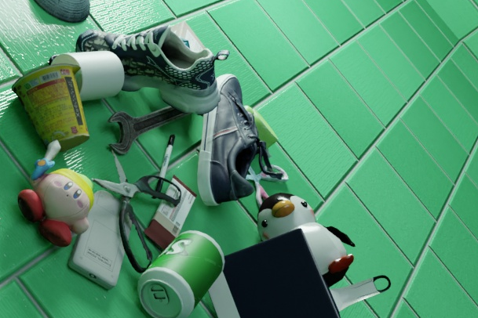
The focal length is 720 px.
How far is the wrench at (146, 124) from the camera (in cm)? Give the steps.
Edge pixels: (111, 151), (177, 109)
Actual size parallel to the image plane ≈ 13.7 cm
Size in pixels = √((177 - 111)² + (151 - 109)²) = 78 px
Distance from the camera = focal length · actual size / size in pixels = 720 · 13.7 / 78 = 126.5 cm
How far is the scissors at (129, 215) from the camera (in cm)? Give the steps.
Edge pixels: (171, 182), (131, 267)
Actual size parallel to the image plane ≈ 14.3 cm
Size in pixels = √((171 - 131)² + (267 - 182)²) = 94 px
Distance from the camera = focal length · actual size / size in pixels = 720 · 14.3 / 94 = 109.5 cm
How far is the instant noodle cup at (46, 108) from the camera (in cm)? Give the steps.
Edge pixels: (46, 65), (60, 151)
Actual size parallel to the image plane ≈ 13.0 cm
Size in pixels = √((60 - 46)² + (151 - 65)²) = 87 px
Distance from the camera = focal length · actual size / size in pixels = 720 · 13.0 / 87 = 107.6 cm
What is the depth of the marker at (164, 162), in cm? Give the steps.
Edge pixels: (173, 134), (157, 191)
Actual size parallel to the image plane ≈ 10.1 cm
Size in pixels = √((173 - 157)² + (191 - 134)²) = 59 px
Distance from the camera = focal length · actual size / size in pixels = 720 · 10.1 / 59 = 123.3 cm
